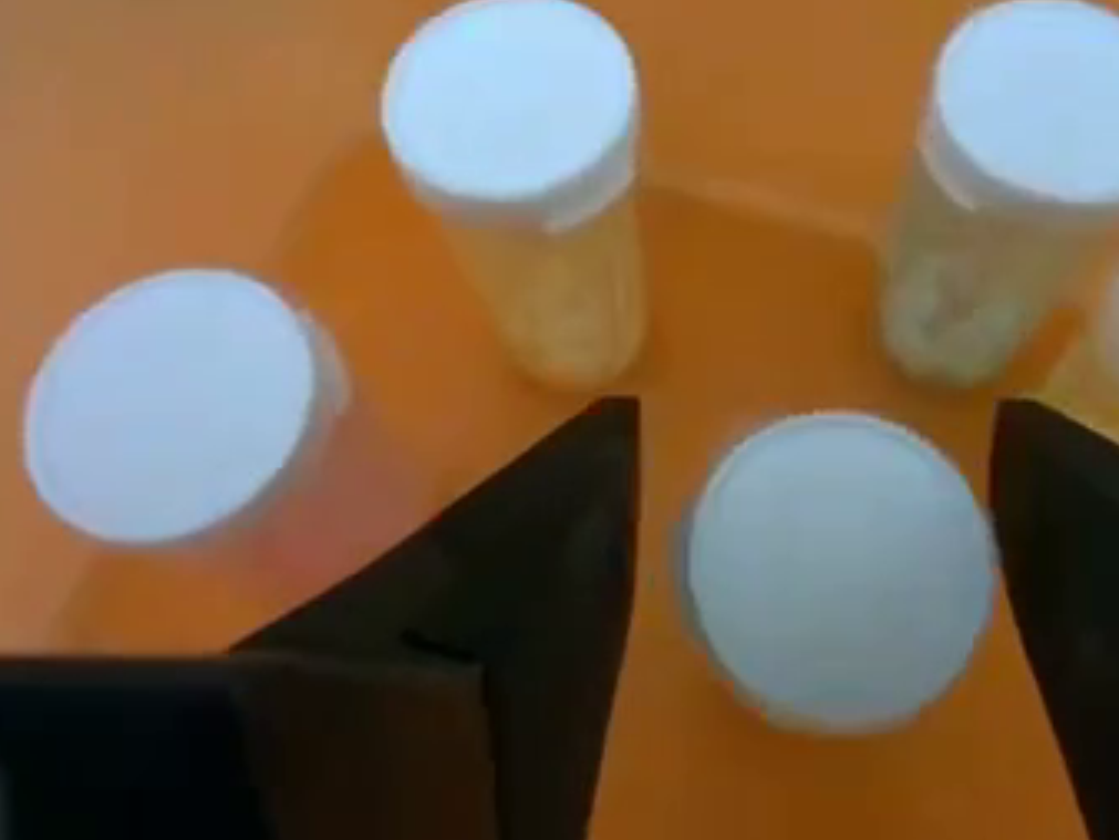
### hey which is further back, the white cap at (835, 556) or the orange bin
The orange bin

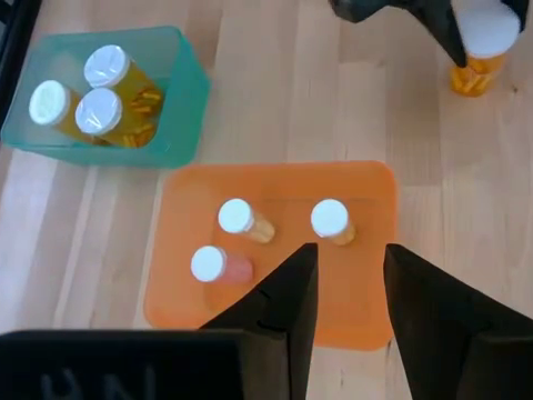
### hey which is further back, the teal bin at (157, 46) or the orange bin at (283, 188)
The teal bin

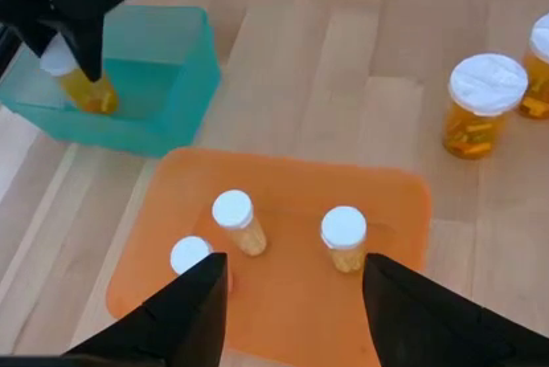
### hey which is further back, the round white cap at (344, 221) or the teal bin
The teal bin

